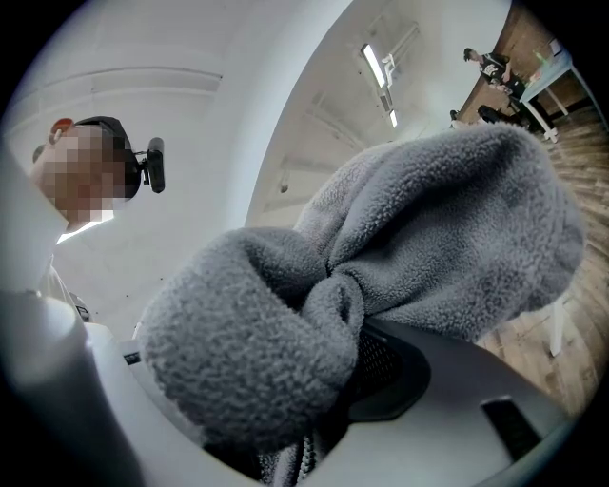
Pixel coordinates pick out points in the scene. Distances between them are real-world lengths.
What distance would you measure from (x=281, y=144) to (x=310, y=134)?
236.4 centimetres

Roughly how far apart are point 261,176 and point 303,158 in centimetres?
260.6

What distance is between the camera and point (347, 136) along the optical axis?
138.10 inches

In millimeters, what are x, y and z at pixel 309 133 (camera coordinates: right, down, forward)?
(76, -2370, 2624)

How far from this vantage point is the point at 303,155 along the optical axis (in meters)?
3.10

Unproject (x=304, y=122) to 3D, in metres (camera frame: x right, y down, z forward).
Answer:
(-0.041, -2.344, 2.264)

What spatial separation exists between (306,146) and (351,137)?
6.004 ft

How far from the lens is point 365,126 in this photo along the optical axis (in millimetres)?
3542

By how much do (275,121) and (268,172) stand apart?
421 millimetres

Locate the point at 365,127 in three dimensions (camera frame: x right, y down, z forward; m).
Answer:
(1.898, -3.712, 3.638)

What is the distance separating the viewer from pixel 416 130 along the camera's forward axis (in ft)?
11.78

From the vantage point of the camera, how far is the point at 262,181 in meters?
1.15

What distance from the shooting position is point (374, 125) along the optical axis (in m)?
3.74

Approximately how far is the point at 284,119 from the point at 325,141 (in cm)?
303.0

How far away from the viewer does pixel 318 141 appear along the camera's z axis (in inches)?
118.24

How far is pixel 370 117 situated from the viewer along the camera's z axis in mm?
3261

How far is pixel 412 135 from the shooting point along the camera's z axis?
377.7 cm
